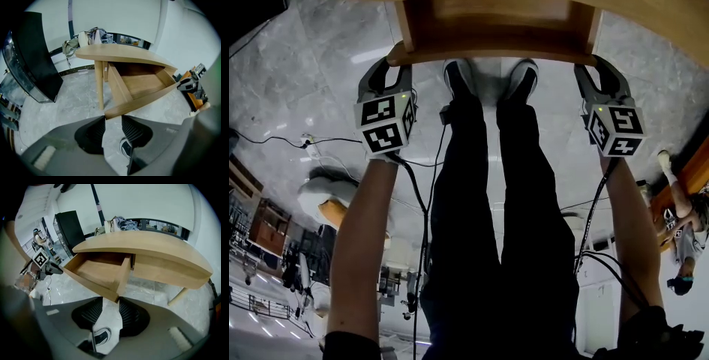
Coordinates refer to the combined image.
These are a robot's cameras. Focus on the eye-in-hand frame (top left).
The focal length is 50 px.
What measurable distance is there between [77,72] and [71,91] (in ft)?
1.418

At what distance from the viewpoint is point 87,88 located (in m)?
0.616

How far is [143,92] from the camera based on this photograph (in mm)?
195

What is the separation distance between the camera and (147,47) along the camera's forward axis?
3.153 ft

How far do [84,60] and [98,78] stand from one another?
2.370ft

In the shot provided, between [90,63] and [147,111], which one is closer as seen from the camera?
[147,111]

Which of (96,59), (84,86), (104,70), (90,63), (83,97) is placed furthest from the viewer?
(90,63)

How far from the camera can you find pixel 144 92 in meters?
0.194

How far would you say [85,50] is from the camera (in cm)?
18.8

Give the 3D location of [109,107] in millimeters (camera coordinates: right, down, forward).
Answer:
(-8, 182, 477)

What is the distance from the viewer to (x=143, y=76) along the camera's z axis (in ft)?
0.835

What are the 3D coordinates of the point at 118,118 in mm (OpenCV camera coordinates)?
(62, 266, 417)

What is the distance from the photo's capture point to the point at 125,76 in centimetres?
24.2

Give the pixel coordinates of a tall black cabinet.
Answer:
(38,59)

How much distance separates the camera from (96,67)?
0.706ft

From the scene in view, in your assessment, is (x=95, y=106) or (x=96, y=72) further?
(x=95, y=106)

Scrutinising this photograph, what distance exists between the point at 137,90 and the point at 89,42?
2.797ft

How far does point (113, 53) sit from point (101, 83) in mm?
170
